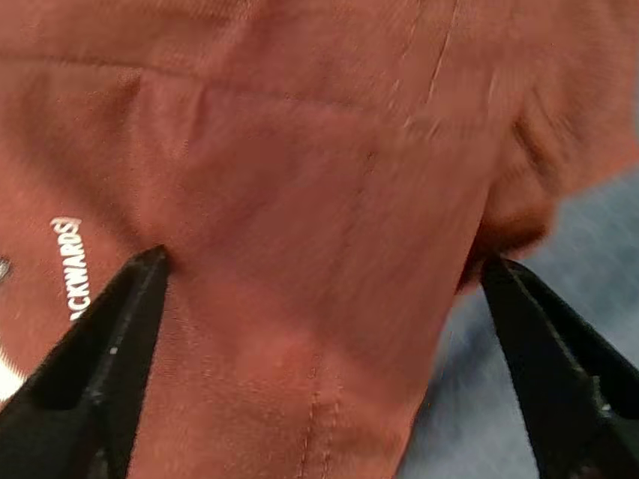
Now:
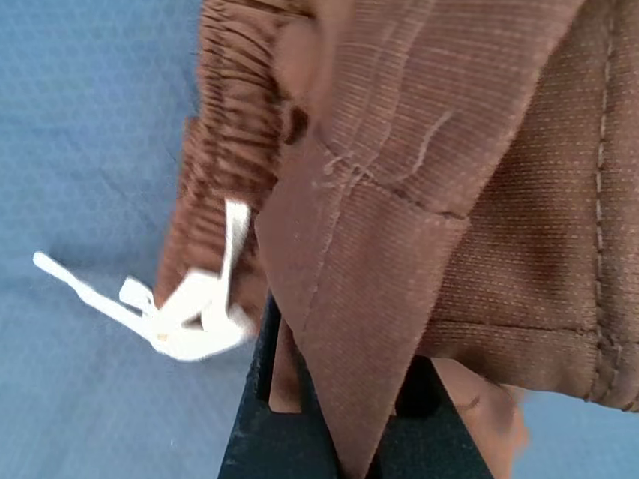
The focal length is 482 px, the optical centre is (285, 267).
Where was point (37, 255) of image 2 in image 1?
out of view
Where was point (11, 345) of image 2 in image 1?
out of view
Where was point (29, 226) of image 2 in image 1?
out of view
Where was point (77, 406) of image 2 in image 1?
out of view
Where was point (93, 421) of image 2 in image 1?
out of view
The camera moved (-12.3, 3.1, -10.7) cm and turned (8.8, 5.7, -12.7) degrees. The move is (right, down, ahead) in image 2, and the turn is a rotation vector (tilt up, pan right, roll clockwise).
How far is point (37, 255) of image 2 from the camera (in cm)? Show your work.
Same point in image 1: out of view, so can't triangulate
Estimated depth ≈ 24.0 cm
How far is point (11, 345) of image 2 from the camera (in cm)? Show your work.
Same point in image 1: out of view, so can't triangulate
Estimated depth ≈ 24.9 cm
